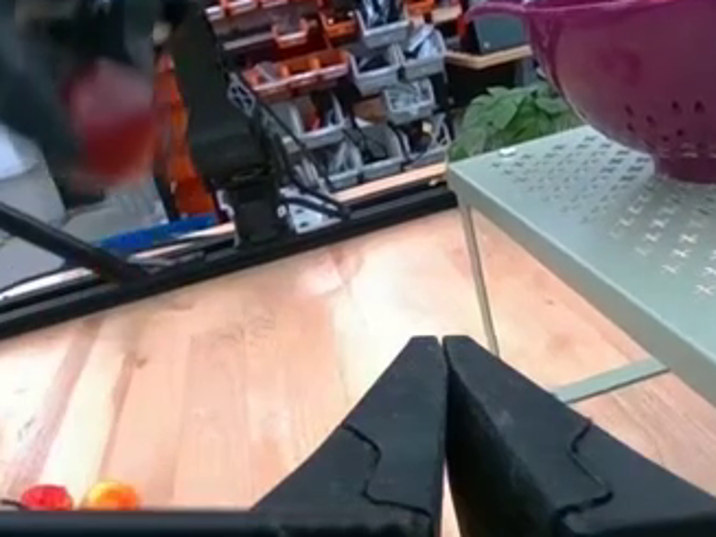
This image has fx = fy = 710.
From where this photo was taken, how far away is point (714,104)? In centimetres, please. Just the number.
21
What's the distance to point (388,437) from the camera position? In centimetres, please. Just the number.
7
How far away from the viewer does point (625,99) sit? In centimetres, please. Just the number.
23
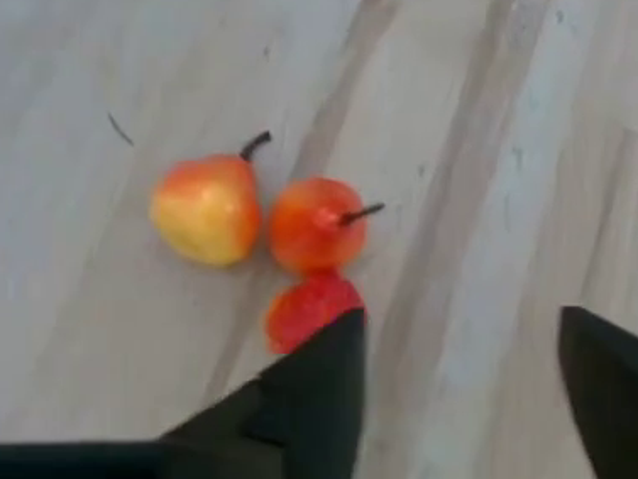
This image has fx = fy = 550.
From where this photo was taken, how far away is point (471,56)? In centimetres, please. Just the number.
21
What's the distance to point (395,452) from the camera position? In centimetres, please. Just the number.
18
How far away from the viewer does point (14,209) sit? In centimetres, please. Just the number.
18
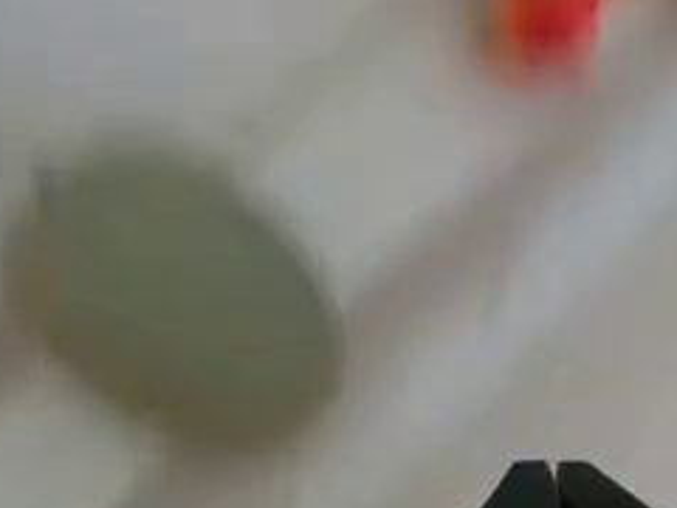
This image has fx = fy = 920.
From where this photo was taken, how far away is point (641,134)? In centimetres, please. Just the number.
26
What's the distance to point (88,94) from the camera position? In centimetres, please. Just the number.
21
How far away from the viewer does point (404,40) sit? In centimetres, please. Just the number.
23
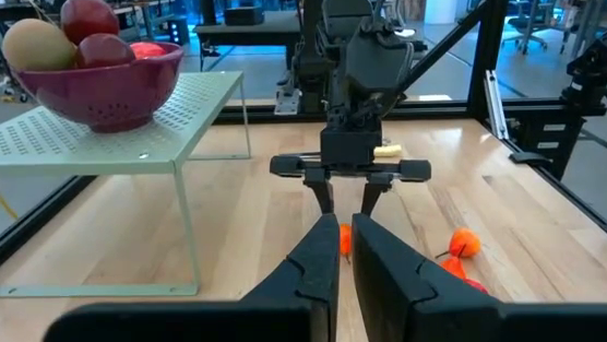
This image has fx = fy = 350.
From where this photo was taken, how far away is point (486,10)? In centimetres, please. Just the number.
67
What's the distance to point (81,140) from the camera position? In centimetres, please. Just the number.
34
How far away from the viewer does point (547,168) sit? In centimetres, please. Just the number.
57
